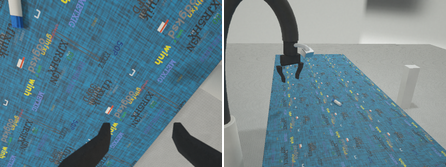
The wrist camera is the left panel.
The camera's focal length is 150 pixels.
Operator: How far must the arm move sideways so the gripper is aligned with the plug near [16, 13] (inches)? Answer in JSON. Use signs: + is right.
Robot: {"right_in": -6.4}
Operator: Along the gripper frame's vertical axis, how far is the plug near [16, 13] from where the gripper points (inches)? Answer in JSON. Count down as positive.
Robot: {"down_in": -4.5}
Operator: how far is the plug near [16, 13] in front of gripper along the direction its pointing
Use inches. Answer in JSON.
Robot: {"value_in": 3.9}
